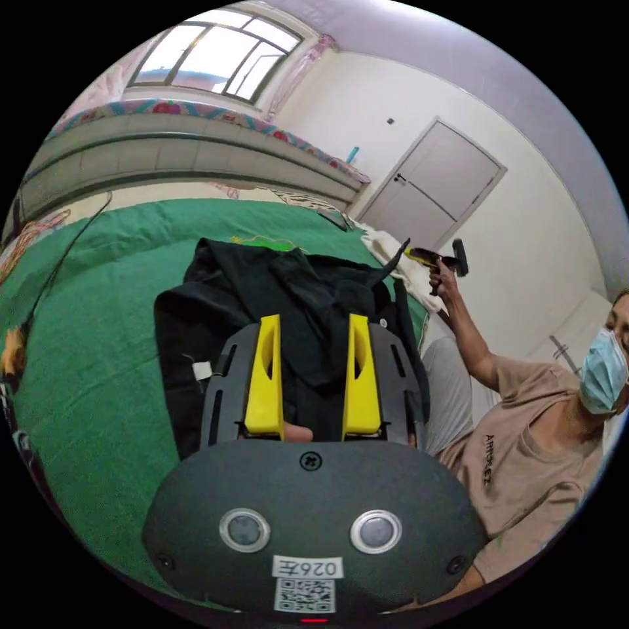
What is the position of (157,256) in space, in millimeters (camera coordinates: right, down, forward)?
(-294, -116, 250)

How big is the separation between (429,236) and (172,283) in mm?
2491

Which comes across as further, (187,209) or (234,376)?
(187,209)

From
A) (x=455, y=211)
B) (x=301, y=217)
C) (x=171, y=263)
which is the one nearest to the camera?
(x=171, y=263)

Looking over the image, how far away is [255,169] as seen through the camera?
95.6 cm

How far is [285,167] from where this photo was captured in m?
1.107

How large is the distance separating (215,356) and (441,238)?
2497 millimetres

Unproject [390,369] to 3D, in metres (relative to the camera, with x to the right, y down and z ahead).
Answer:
(0.035, 0.024, 0.083)

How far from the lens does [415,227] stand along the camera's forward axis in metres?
1.937

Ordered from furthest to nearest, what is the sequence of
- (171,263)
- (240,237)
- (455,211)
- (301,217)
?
(455,211)
(301,217)
(240,237)
(171,263)

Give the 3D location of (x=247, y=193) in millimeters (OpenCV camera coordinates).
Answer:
(-277, -501, 601)

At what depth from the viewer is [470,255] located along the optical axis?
5.172 feet

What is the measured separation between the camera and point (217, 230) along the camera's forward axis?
371 mm

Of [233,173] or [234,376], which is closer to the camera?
[234,376]

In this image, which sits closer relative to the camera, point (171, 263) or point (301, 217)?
point (171, 263)

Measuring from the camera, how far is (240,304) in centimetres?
26.2

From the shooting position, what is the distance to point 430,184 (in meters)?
1.590

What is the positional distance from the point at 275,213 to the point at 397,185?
2165mm

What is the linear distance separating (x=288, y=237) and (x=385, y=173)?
90.94 inches

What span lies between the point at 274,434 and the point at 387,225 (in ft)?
8.508

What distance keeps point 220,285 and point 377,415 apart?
27.4 cm

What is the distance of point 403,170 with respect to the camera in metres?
1.690

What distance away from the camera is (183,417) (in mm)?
145
